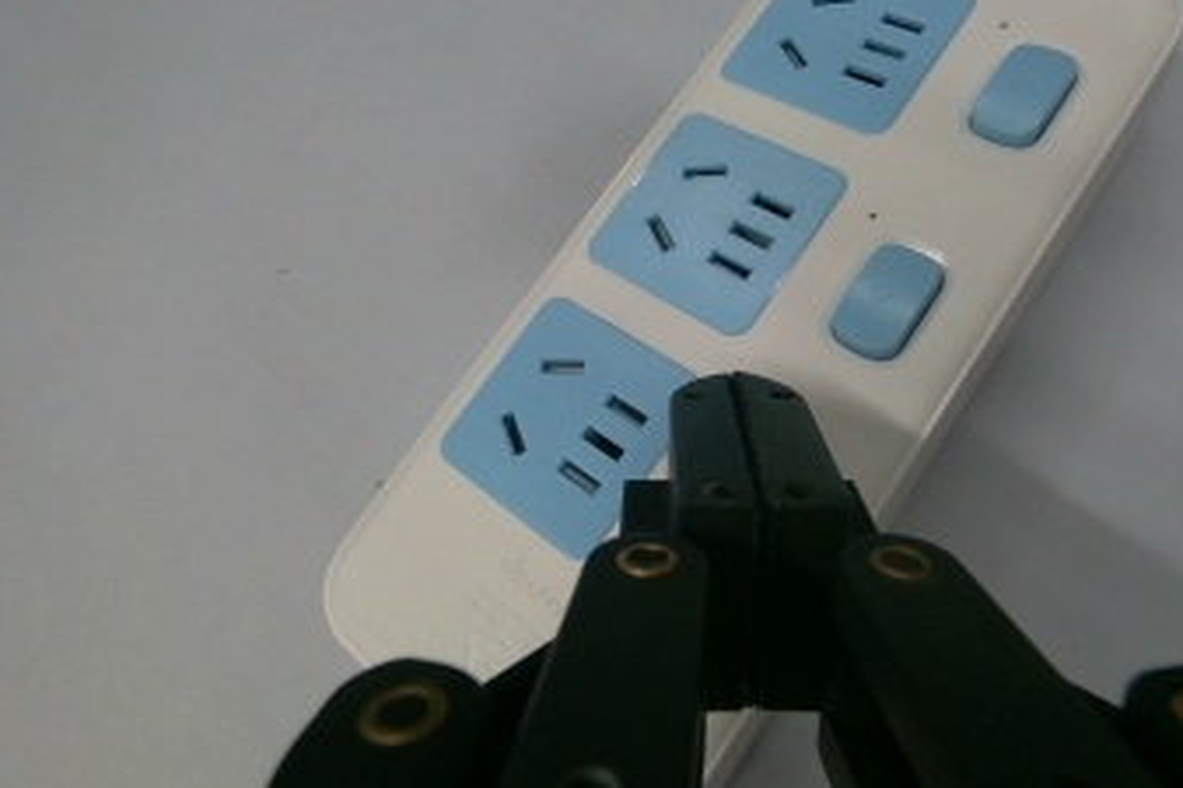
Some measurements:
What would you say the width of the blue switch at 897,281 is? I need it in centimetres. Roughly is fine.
~1 cm.
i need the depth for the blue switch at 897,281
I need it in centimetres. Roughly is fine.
~12 cm.
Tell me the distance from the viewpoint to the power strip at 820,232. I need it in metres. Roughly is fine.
~0.12 m.
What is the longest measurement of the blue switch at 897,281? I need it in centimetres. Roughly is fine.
~2 cm.
